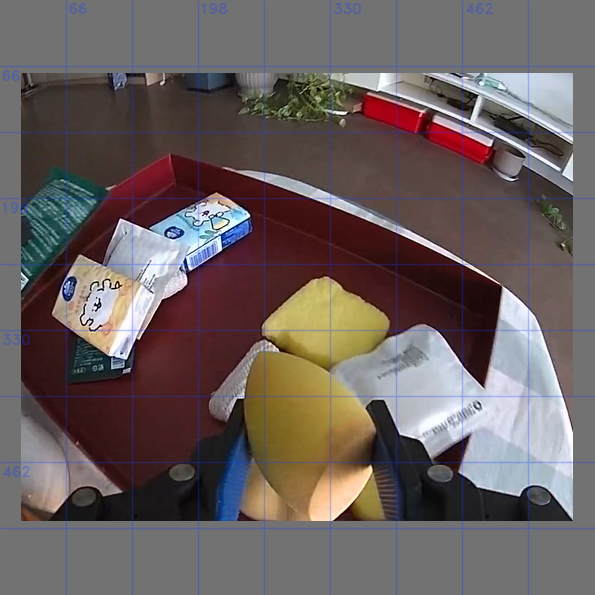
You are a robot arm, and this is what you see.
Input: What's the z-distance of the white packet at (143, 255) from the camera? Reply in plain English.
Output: Measured from the camera, the white packet at (143, 255) is 231 mm away.
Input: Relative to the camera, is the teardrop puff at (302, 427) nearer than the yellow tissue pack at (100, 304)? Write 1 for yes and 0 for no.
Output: 1
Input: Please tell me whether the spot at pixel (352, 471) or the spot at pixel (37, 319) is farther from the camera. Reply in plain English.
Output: Of the spot at pixel (352, 471) and the spot at pixel (37, 319), the camera is farther from the spot at pixel (37, 319).
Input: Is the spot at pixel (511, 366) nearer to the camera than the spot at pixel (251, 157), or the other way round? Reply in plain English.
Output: For the spot at pixel (251, 157) versus the spot at pixel (511, 366), closer to the camera is the spot at pixel (511, 366).
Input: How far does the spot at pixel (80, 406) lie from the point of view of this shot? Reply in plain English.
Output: Looking through the camera, the spot at pixel (80, 406) is about 188 mm away.
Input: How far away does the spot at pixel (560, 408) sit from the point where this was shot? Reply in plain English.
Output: Relative to the camera, the spot at pixel (560, 408) sits at a depth of 205 mm.
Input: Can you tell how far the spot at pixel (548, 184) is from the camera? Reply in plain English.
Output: Relative to the camera, the spot at pixel (548, 184) sits at a depth of 1462 mm.
